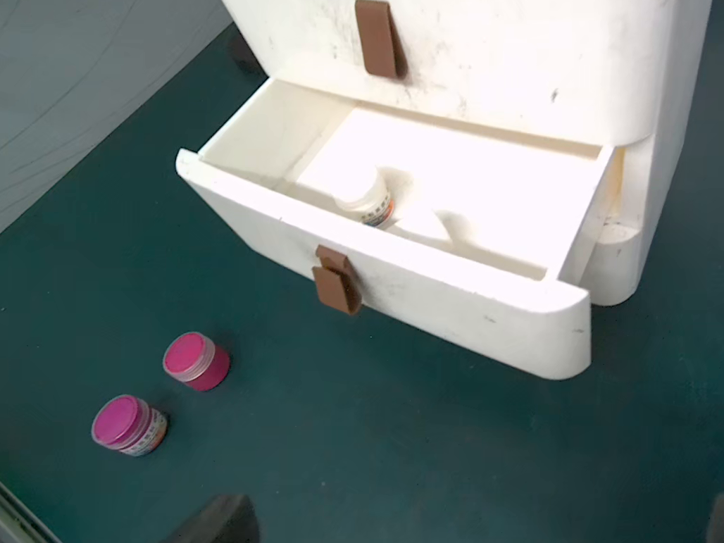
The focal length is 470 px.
**Question:** What's the depth of the point at (644, 10) in this frame in cm? Round it.
**Answer:** About 16cm

**Question:** From where this photo was taken, how far away is the point at (364, 62) in cm? Round it.
**Answer:** About 26cm

**Question:** Estimate how far the point at (457, 224) lies from the point at (699, 271) in the physical scene. [cm] Round it.
**Answer:** About 20cm

